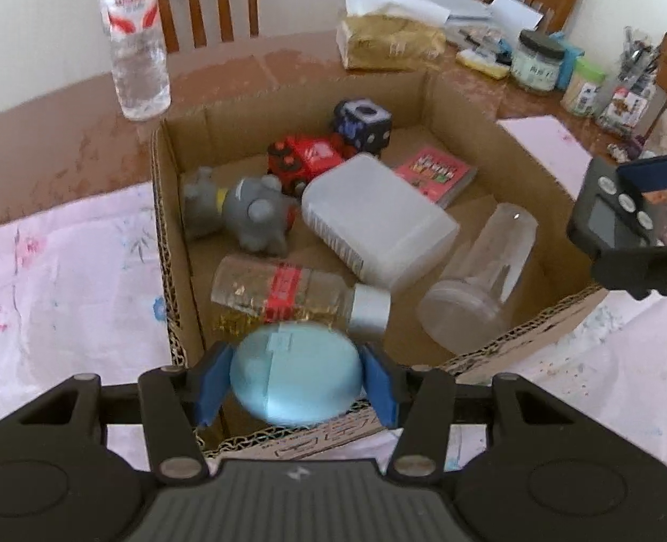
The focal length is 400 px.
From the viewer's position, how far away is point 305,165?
0.282 metres

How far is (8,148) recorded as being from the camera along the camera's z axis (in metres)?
0.356

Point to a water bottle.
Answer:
[134, 25]

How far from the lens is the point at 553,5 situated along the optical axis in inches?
36.43

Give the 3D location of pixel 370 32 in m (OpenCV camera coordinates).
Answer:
(0.051, -0.293, 0.429)

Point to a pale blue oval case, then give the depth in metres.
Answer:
[297, 373], 0.130 metres

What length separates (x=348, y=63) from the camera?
0.453m

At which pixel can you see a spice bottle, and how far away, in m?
(297, 297), 0.195 m

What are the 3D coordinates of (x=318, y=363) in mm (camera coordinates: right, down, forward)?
(-5, 32, 134)

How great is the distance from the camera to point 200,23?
93.2cm

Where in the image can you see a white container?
(378,216)

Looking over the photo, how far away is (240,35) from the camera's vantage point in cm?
101.5

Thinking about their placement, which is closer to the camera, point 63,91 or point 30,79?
point 63,91

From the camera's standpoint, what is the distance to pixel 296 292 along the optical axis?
0.644 ft

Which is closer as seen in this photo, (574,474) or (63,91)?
(574,474)

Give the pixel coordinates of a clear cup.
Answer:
(484, 281)

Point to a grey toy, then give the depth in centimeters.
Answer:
[238,216], 24.1 centimeters

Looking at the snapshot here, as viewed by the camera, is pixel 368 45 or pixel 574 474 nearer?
pixel 574 474

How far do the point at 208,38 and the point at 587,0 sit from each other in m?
1.196

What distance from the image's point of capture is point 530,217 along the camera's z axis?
231 mm

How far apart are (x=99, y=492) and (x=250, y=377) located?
83 millimetres

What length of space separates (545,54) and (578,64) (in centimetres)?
5.0

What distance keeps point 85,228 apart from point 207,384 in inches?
9.92
